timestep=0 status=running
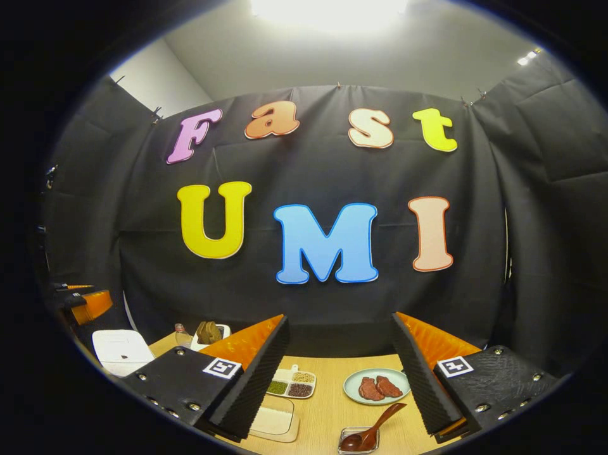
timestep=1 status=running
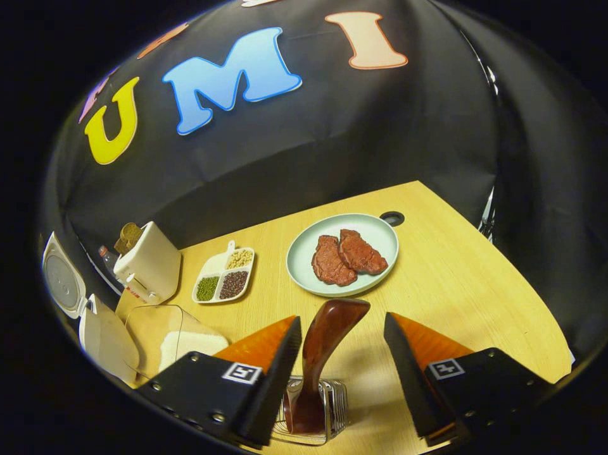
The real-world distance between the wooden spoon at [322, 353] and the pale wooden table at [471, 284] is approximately 25.5 centimeters.
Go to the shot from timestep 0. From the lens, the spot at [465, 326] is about 52.3 centimeters away.
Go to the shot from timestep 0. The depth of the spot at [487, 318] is 49.6 centimeters.
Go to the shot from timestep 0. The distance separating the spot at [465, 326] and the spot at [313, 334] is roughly 61.4 centimeters.
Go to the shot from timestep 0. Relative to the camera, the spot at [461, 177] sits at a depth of 61.6 centimeters.
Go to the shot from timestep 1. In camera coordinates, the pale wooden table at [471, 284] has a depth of 21.2 centimeters.
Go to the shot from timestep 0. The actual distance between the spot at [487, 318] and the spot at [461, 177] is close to 69.6 centimeters.
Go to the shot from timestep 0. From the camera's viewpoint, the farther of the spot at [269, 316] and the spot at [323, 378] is the spot at [269, 316].
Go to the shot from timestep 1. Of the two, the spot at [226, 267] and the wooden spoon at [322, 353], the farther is the spot at [226, 267].
